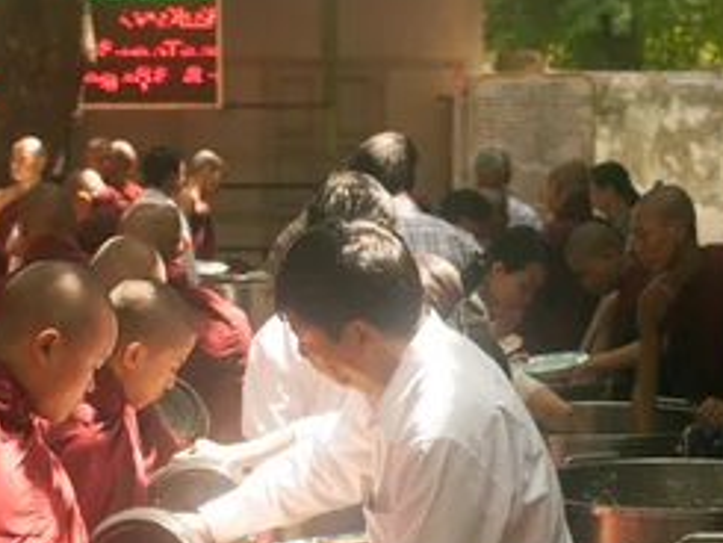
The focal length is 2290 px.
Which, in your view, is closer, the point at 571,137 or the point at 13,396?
the point at 13,396

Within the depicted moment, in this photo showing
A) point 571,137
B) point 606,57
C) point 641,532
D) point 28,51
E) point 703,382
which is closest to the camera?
point 641,532

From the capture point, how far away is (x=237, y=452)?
579 cm

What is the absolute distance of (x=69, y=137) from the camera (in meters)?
11.9

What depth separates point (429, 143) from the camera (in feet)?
62.9

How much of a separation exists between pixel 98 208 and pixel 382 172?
4.06m

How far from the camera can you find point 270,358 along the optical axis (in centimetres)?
612

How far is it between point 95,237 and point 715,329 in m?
3.41

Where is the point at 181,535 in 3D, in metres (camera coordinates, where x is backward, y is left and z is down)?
(-4.68, 0.37, 0.54)

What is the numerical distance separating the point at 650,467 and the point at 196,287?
8.12 feet

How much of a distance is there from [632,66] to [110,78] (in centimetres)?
1585

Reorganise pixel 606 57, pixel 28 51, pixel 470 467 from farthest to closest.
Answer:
pixel 606 57, pixel 28 51, pixel 470 467

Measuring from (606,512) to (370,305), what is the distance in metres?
1.69

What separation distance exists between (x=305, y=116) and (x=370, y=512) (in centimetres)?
1477

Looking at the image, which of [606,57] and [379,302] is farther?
[606,57]

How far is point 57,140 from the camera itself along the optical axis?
11705 millimetres

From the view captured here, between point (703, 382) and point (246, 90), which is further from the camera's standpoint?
point (246, 90)

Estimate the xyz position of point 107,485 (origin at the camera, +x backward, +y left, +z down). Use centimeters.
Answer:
(-514, 57, 48)

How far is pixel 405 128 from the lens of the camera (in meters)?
19.2

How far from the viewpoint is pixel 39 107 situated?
11644 mm

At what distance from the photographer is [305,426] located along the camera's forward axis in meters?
5.76

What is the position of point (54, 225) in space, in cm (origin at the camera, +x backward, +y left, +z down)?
(-855, 114, -17)

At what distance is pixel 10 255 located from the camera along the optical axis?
10.5 metres
